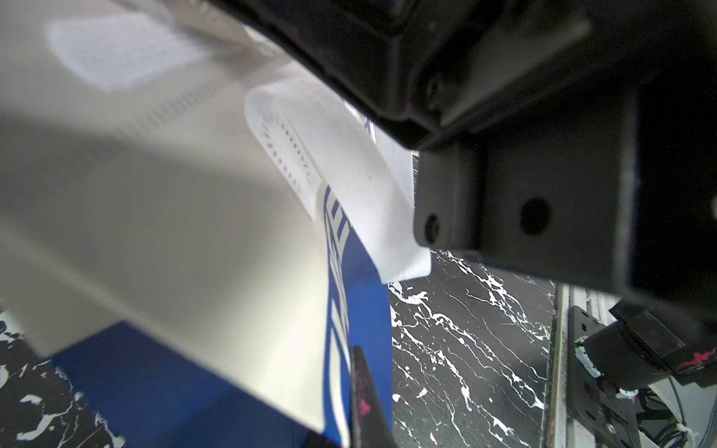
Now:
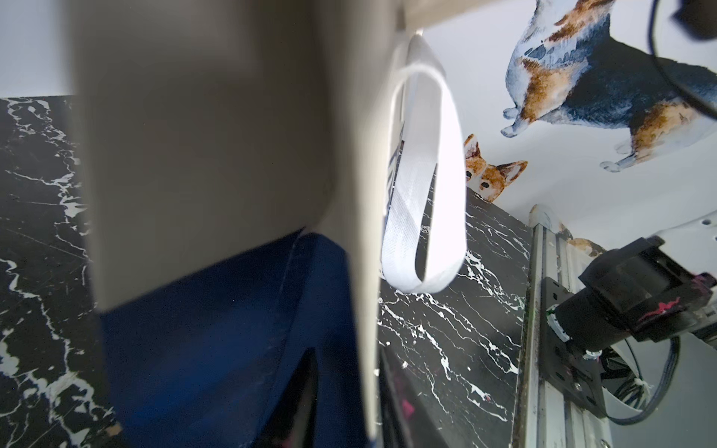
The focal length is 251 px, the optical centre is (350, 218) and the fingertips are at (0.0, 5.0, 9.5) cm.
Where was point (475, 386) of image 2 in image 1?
[497, 420]
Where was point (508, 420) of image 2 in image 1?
out of view
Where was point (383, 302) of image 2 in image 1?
[402, 324]
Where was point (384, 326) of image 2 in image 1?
[403, 350]
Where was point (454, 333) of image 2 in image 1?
[475, 361]
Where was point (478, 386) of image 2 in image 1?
[500, 420]
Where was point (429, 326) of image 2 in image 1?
[449, 352]
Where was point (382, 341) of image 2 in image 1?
[401, 363]
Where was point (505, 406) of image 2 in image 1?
[530, 443]
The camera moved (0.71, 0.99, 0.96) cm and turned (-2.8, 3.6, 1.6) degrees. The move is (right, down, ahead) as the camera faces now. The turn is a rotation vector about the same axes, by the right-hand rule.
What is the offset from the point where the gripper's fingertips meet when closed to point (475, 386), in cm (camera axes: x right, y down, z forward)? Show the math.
In image 1: (497, 420)
Lens distortion: small
With the camera's turn undone = (497, 420) rotated by (2.8, -3.6, -1.6) degrees = (477, 391)
Parallax in y = 391 - 386 = 5 px, too small to triangulate
Estimated depth ≈ 26.6 cm
Right of the camera ≈ 13.3 cm
Down from the camera ≈ 16.8 cm
Offset = (right, down, depth) - fingertips = (13.3, 16.8, 26.6) - (0.0, 5.0, 9.5) = (13.3, 11.8, 17.1) cm
Between the fingers? no
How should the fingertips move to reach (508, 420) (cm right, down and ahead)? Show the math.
In image 1: out of view, so can't triangulate
Estimated depth ≈ 25.3 cm
Right of the camera ≈ 15.9 cm
Down from the camera ≈ 19.2 cm
Offset = (right, down, depth) - fingertips = (15.9, 19.2, 25.3) - (0.0, 5.0, 9.5) = (15.9, 14.2, 15.8) cm
Between the fingers? no
